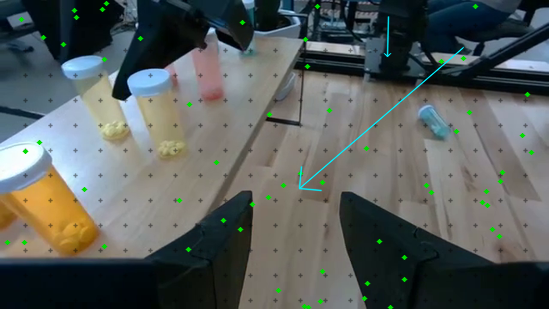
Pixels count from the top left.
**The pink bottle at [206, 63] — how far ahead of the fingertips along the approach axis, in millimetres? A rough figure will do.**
168

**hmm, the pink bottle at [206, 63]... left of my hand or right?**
left

